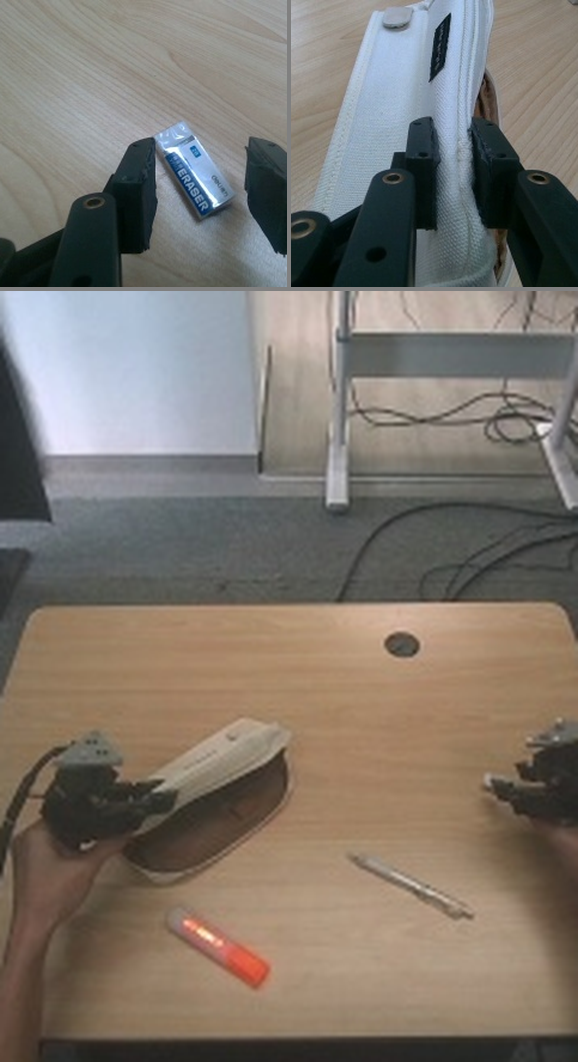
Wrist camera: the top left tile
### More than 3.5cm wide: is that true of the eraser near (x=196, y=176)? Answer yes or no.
no

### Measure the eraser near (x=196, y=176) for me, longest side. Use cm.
3.9cm

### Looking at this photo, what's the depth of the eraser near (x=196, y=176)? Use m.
0.113m

